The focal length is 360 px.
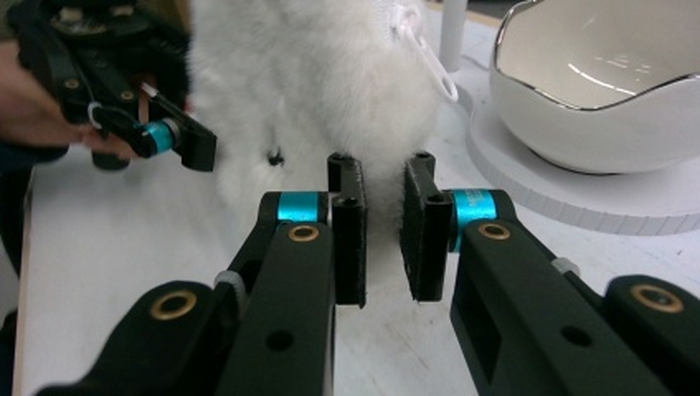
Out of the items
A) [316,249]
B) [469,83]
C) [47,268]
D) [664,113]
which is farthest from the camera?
[469,83]

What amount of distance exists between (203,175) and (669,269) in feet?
0.998

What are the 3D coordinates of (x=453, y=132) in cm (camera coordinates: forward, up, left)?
(28.9, 5.2, -8.3)

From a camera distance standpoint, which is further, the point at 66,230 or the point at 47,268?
the point at 66,230

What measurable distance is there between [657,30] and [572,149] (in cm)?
10.5

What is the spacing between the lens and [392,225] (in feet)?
0.354

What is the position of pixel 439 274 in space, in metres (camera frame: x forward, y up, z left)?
(0.093, -0.020, -0.023)

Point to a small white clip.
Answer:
(423, 51)

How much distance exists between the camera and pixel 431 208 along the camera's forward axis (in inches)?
3.38

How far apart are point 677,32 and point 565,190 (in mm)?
114

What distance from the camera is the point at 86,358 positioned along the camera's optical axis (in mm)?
185

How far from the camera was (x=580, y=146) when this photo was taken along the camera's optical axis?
0.189 meters

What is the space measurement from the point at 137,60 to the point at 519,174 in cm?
24.5

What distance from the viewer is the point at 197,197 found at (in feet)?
0.882

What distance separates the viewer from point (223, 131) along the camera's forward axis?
6.89 inches

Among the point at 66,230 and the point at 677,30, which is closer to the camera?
the point at 677,30

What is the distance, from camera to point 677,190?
0.204 m

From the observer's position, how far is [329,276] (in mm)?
62
